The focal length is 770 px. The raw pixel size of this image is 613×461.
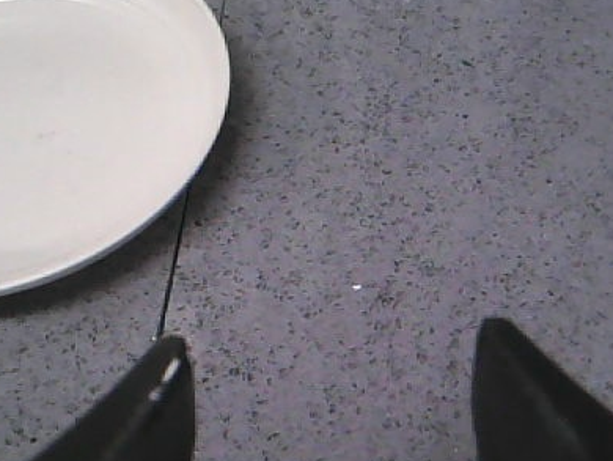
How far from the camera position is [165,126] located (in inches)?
13.12

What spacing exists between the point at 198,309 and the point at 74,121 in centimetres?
11.0

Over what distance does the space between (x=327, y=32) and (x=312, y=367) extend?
0.569 feet

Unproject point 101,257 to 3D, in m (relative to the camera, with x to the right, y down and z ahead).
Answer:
(-0.073, 0.009, 0.278)

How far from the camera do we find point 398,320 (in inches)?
11.29

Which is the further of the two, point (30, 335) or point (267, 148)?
point (267, 148)

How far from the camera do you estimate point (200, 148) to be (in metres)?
0.302

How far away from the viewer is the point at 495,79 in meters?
0.353

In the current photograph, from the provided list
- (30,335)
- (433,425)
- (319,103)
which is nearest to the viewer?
(433,425)

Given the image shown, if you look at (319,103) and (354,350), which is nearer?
(354,350)

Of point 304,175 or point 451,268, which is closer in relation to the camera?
point 451,268

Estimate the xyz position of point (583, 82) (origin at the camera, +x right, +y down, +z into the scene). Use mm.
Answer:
(129, -69, 351)

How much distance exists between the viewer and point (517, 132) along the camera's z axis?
334mm

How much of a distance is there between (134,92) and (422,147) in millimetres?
132

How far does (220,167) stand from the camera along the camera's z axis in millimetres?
328

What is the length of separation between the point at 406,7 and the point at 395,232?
136mm

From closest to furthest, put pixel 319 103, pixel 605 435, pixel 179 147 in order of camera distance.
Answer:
pixel 605 435 → pixel 179 147 → pixel 319 103

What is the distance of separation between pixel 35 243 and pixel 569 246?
8.23 inches

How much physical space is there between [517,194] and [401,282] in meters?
0.066

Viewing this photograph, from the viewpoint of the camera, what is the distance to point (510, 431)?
0.101m

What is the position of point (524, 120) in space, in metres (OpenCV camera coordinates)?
(0.097, -0.049, 0.338)

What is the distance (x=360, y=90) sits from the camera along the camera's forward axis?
13.80 inches

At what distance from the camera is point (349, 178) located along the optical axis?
32.3 centimetres
